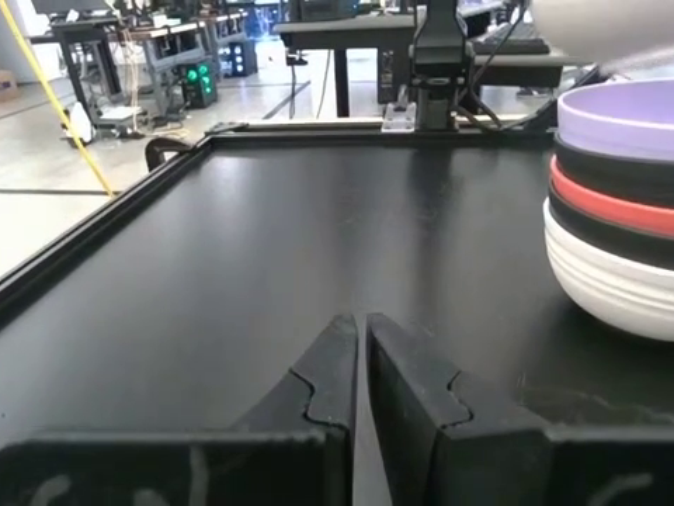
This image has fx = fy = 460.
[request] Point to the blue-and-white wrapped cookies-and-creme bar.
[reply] no blue-and-white wrapped cookies-and-creme bar in view
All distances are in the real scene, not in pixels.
[request] If I drew a straight line from pixel <521, 58> to pixel <492, 118>, how long would it be?
[reply] 0.392 m
